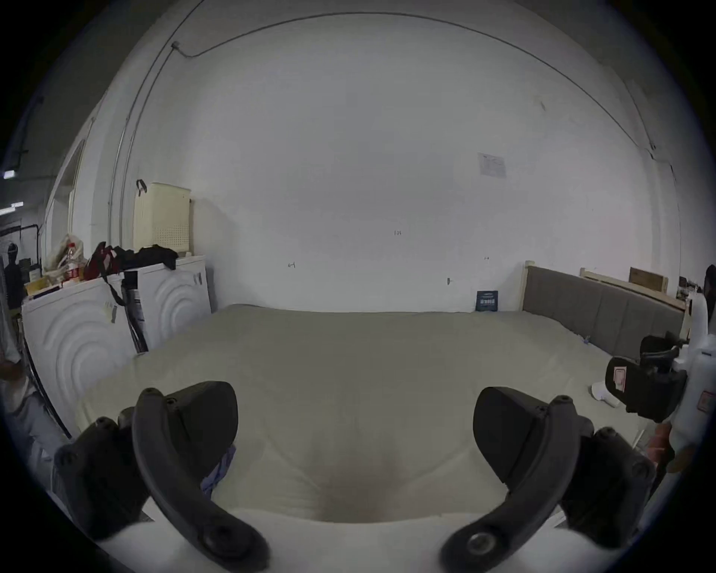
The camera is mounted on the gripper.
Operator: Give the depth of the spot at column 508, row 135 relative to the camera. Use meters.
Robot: 1.029 meters.
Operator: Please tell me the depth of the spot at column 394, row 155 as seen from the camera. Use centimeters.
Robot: 112.2 centimeters.
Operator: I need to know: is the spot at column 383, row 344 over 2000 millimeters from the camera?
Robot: No.
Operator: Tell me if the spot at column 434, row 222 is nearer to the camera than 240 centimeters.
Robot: Yes.
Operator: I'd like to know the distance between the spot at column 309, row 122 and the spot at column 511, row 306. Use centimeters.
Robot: 189.4 centimeters.
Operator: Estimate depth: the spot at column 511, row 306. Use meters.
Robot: 1.286 meters.
